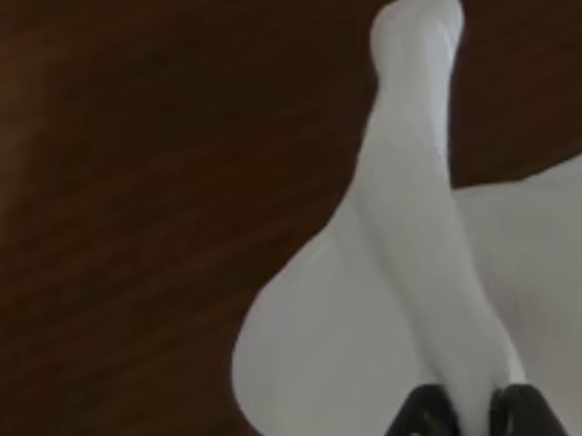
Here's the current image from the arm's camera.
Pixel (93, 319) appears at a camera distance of 22.3 centimetres.
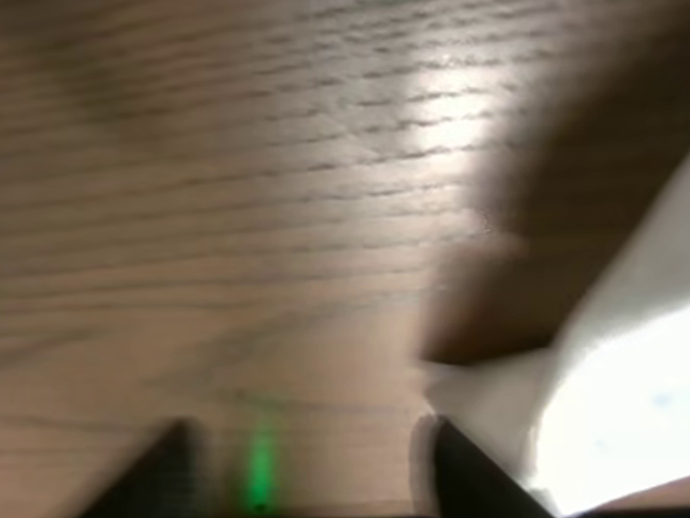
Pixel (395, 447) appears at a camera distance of 21.6 centimetres.
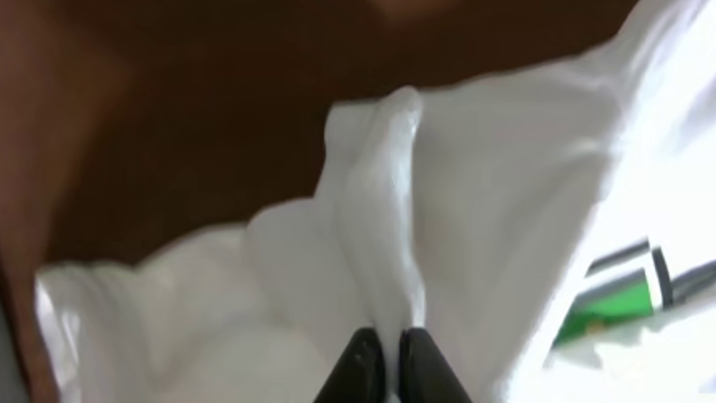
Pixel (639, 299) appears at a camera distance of 24.2 centimetres.
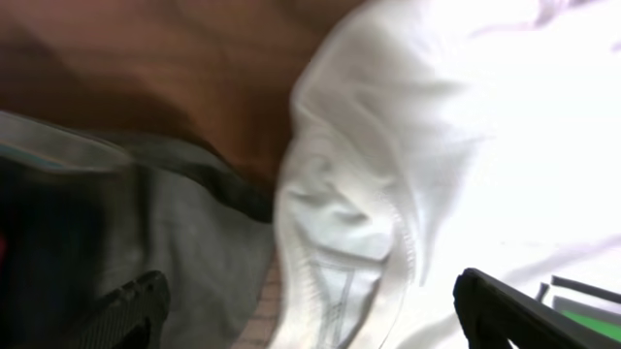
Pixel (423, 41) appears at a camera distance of 21.2 centimetres.
